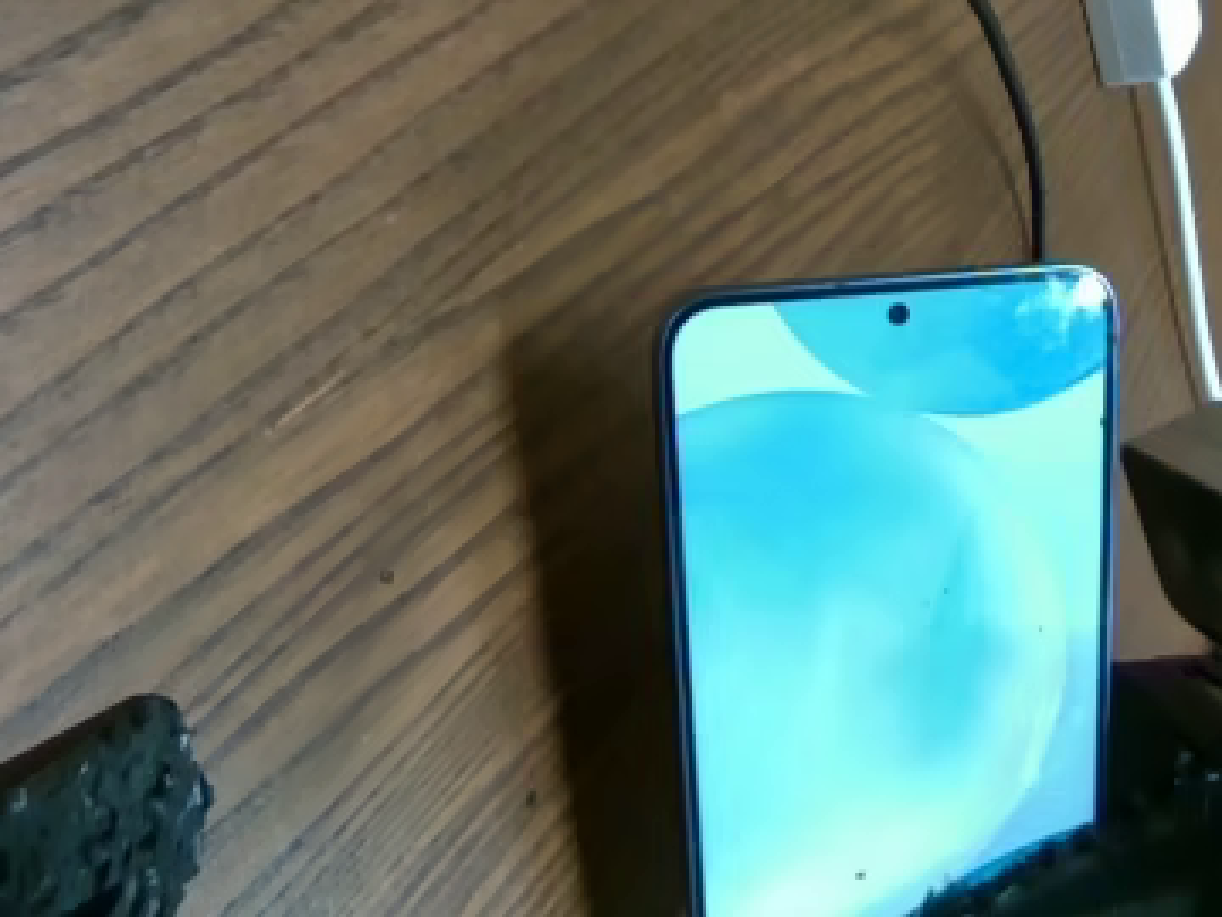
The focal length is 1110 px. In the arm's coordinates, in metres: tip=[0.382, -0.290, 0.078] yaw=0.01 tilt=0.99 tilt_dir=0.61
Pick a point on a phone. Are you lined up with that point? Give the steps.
Phone: at (887, 405)
Going straight down, the gripper lands at: (230, 627)
Offset right in the image ≈ 0.072 m
Offset up in the image ≈ 0.032 m
Image right, in the arm's axes = (cos(yaw), sin(yaw)) = (cos(0.01), sin(0.01)) = (1.000, 0.010)
Image up, in the arm's axes = (-sin(yaw), cos(yaw)) = (-0.010, 1.000)
Move = offset right · image right + offset up · image up = 0.072 · (1.000, 0.010) + 0.032 · (-0.010, 1.000) = (0.072, 0.033) m
Goal = tip + move = (0.382, -0.290) + (0.072, 0.033) = (0.454, -0.257) m
Distance to move = √(0.072² + 0.033²) = 0.079 m
Lined up (within 0.02 m)? 0.079 ≥ 0.02, so no
